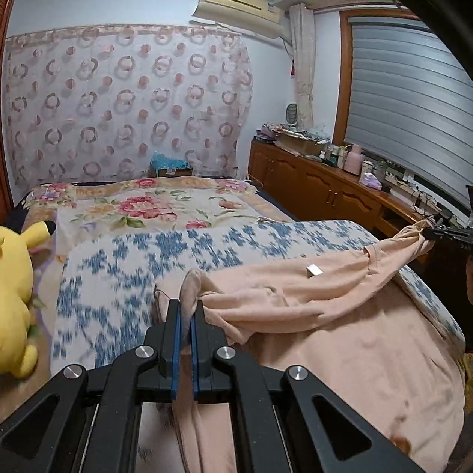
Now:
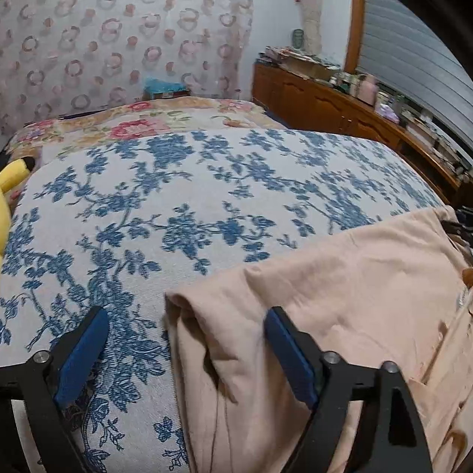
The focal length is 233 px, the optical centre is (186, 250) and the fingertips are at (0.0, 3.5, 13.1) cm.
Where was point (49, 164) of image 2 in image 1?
[84, 243]
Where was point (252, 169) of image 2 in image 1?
[226, 262]
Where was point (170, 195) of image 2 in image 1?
[171, 279]
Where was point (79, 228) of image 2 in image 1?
[112, 294]
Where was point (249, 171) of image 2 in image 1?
[223, 263]
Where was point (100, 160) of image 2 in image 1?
[122, 248]
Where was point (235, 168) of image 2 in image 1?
[214, 261]
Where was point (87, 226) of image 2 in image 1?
[118, 294]
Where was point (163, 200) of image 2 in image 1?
[166, 282]
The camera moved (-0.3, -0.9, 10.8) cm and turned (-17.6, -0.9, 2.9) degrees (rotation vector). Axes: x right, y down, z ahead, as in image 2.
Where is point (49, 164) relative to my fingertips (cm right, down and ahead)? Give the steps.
Same point in image 1: (84, 243)
Lens distortion: too large to triangulate
Depth by eye ≈ 21.5 cm
Right of the camera ≈ -15.4 cm
Down from the camera ≈ -9.7 cm
From the fingertips = (right, down, depth) − fingertips = (-15.4, -9.7, 21.5) − (0.0, 3.5, 13.1) = (-15.4, -13.2, 8.4) cm
Is that point where the fingertips would close? no
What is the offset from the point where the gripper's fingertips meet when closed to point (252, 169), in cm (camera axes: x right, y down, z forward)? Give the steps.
Same point in image 1: (226, 262)
Lens distortion: too large to triangulate
Depth by eye ≈ 20.5 cm
Right of the camera ≈ 6.2 cm
Down from the camera ≈ -7.7 cm
From the fingertips = (right, down, depth) − fingertips = (6.2, -7.7, 20.5) − (0.0, 3.5, 13.1) = (6.2, -11.2, 7.4) cm
Is that point where the fingertips would close? no
